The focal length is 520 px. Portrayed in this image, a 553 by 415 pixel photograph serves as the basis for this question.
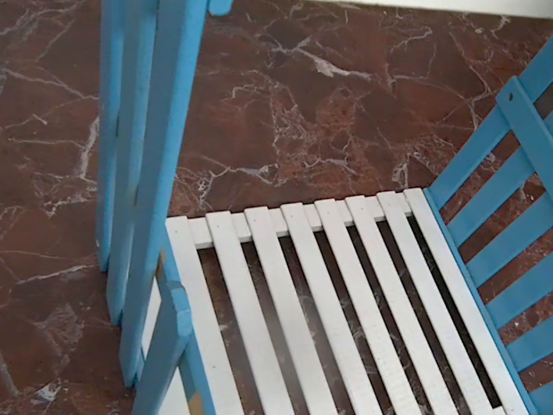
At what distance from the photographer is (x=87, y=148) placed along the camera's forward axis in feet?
1.388

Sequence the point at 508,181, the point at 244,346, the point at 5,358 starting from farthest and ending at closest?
the point at 508,181 > the point at 244,346 > the point at 5,358

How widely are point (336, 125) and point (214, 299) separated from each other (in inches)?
8.85

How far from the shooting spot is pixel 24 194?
0.386 metres

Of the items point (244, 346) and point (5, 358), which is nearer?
point (5, 358)

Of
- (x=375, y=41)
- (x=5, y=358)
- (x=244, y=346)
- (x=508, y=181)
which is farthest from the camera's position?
(x=375, y=41)

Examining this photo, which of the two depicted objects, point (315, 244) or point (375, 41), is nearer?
point (315, 244)

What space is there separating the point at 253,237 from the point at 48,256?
14.1cm

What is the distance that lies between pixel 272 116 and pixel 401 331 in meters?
0.224

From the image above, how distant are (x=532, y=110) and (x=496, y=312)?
151 millimetres

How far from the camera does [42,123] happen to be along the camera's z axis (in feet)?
1.393

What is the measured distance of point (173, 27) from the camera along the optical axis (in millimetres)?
141

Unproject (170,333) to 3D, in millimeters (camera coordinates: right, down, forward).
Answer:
(-40, 46, 199)

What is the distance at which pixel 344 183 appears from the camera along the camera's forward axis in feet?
1.588

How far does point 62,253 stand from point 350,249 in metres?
0.212

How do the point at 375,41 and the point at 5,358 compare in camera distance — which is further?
the point at 375,41

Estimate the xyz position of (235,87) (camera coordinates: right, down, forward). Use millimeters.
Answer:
(-36, -100, 509)

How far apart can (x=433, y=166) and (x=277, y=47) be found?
7.66 inches

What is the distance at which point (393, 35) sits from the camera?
636mm

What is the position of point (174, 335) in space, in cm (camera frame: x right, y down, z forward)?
(-3.8, 4.6, 19.7)

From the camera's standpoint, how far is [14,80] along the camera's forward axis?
0.438 metres

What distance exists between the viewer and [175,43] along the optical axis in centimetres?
14.2

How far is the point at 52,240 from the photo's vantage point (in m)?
0.373
